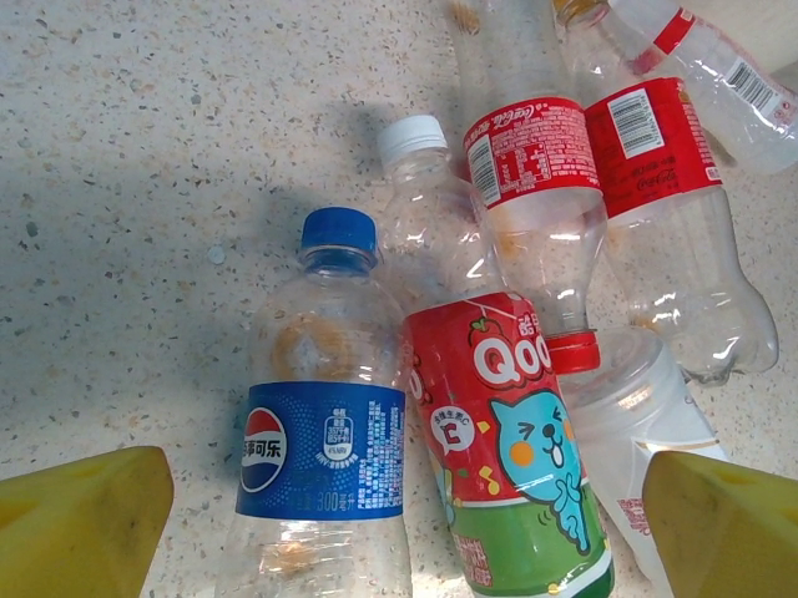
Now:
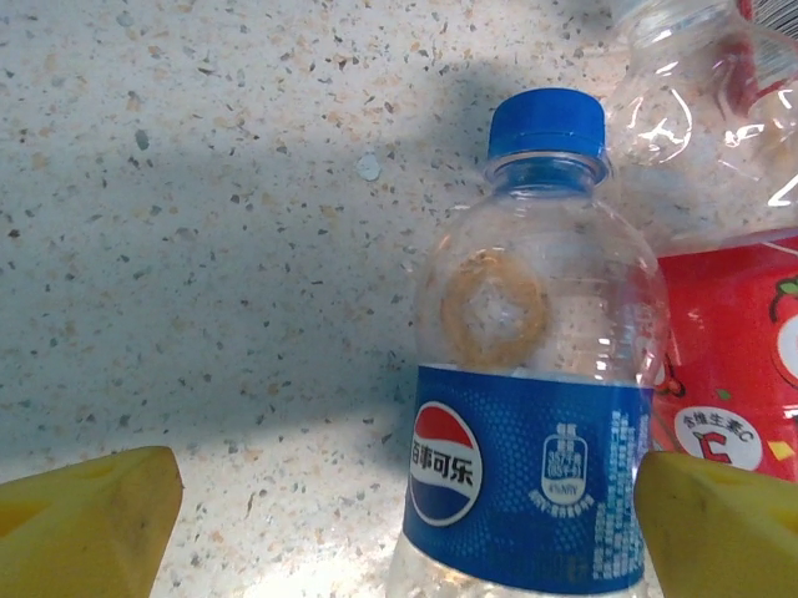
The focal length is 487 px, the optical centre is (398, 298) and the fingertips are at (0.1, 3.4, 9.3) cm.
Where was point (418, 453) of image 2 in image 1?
[246, 448]
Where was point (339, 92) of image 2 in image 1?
[195, 202]
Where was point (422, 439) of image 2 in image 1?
[249, 436]
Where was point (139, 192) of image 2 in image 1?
[25, 268]
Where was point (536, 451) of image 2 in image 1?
[320, 427]
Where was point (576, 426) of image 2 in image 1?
[345, 410]
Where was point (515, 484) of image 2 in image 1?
[307, 450]
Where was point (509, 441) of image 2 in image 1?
[303, 423]
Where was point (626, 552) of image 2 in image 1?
[382, 493]
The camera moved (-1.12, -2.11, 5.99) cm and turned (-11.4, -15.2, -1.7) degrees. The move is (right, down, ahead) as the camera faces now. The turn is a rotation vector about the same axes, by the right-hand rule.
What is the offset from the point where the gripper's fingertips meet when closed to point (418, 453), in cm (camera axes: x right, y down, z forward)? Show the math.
Same point in image 1: (246, 448)
Lens distortion: small
Corrected for the turn = (246, 448) rotated by (11.4, 15.2, 1.7) degrees = (381, 340)
Parallax in y = 340 - 453 = -113 px
Pixels from centre = 340 - 298 = 42 px
Depth = (focal length * move down - pixels from centre * move ahead) / parallax = (487 * (-2.11) - 42 * 5.99) / (-113) = (-1027.57 - 251.58) / (-113) = -1279.15 / (-113) = 11.3 cm
Right of the camera = (x - centre x) * depth / focal length = (418 - 398) * 11.3 / 487 = 0.5 cm
Down from the camera = (y - centre y) * depth / focal length = (453 - 298) * 11.3 / 487 = 3.6 cm
From the fingertips = (right, down, depth) - fingertips = (0.5, 3.6, 11.3) - (0.1, 3.4, 9.3) = (0.4, 0.2, 2.0) cm
Is that point where the fingertips would close? no
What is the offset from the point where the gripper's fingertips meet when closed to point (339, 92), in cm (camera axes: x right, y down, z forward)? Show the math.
Same point in image 1: (195, 202)
Lens distortion: small
Corrected for the turn = (195, 202) rotated by (11.4, 15.2, 1.7) degrees = (332, 102)
Parallax in y = 102 - 92 = 10 px
Pixels from centre = 102 - 298 = -196 px
Depth = (focal length * move down - pixels from centre * move ahead) / parallax = (487 * (-2.11) - (-196) * 5.99) / 10 = (-1027.57 - (-1174.04)) / 10 = 146.47 / 10 = 14.6 cm
Right of the camera = (x - centre x) * depth / focal length = (339 - 398) * 14.6 / 487 = -1.8 cm
Down from the camera = (y - centre y) * depth / focal length = (92 - 298) * 14.6 / 487 = -6.2 cm
From the fingertips = (right, down, depth) - fingertips = (-1.8, -6.2, 14.6) - (0.1, 3.4, 9.3) = (-1.9, -9.6, 5.3) cm
Is that point where the fingertips would close? no
